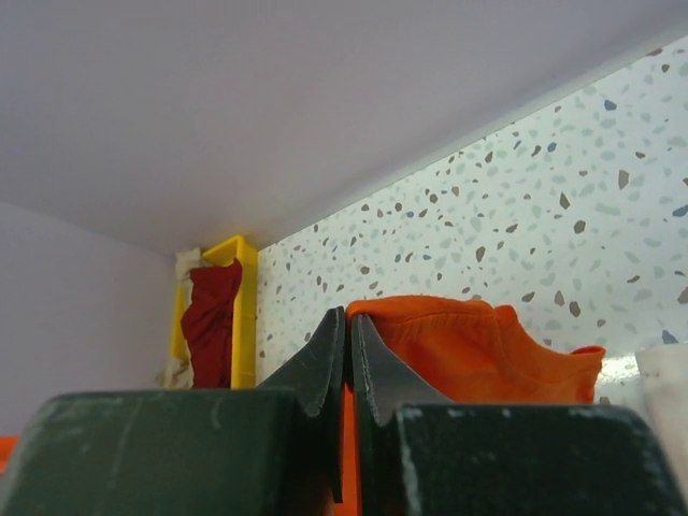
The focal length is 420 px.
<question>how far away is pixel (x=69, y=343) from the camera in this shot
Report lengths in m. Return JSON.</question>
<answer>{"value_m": 0.829}</answer>
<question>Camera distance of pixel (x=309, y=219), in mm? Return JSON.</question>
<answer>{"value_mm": 906}</answer>
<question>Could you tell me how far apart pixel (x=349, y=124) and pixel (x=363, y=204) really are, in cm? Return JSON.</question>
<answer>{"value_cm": 17.7}</answer>
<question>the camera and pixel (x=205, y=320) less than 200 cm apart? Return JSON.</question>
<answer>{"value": true}</answer>
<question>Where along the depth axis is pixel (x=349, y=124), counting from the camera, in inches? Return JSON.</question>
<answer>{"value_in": 27.2}</answer>
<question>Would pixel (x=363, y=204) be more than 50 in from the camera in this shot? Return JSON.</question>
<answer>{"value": false}</answer>
